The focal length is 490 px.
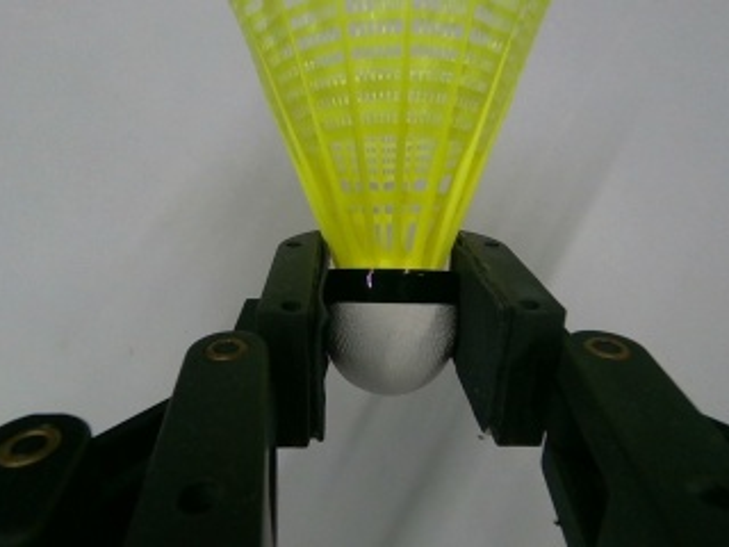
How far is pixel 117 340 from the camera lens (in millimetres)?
150

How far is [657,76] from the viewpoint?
0.178 metres

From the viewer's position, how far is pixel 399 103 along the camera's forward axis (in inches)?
2.83

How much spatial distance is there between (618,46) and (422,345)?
0.528 ft

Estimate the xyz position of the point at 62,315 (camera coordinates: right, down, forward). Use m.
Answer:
(-0.096, 0.013, 0.154)

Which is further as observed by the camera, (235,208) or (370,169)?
(235,208)

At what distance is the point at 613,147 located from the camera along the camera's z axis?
0.168m

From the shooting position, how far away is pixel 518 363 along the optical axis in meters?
0.070

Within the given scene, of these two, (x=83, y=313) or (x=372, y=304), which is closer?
(x=372, y=304)

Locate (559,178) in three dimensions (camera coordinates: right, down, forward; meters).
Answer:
(0.065, -0.031, 0.165)

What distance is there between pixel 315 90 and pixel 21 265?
141mm

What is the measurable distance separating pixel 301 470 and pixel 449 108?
105 millimetres

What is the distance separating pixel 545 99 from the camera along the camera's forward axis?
0.578 ft

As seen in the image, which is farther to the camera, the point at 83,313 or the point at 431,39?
the point at 83,313

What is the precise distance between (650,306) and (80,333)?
174mm

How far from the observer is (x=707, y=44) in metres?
0.182

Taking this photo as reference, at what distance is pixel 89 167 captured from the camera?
0.173 meters
